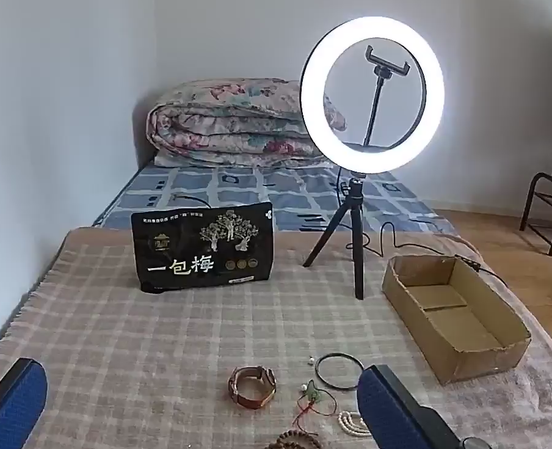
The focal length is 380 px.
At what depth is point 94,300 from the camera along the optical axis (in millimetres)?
569

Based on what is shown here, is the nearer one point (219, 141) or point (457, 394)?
point (457, 394)

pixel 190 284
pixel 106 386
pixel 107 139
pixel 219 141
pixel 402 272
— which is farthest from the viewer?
pixel 219 141

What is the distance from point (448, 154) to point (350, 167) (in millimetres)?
1700

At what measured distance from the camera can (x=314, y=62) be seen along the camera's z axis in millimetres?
505

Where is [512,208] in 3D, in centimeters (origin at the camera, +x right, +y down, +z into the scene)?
(161.6, -14.0, 217.7)

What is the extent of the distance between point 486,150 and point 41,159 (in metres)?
2.270

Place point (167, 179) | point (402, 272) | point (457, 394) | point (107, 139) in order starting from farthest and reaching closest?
point (167, 179)
point (107, 139)
point (402, 272)
point (457, 394)

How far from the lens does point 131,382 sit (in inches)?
16.70

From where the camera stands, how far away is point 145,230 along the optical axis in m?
0.581

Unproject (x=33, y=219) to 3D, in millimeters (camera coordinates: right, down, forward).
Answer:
(-448, -17, 597)

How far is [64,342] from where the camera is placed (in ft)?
1.534

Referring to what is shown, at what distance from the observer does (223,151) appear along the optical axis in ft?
4.579

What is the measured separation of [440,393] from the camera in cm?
45.0

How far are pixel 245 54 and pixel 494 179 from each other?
165.2cm

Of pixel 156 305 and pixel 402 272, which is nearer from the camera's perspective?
pixel 156 305

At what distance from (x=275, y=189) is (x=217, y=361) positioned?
0.786 m

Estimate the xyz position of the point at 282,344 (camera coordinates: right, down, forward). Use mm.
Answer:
(13, 172, 528)

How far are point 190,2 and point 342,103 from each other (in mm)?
906

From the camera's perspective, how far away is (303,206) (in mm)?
1103

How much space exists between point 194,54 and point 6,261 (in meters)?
1.480

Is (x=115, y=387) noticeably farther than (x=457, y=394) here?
No

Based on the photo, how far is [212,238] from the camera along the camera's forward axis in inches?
24.56
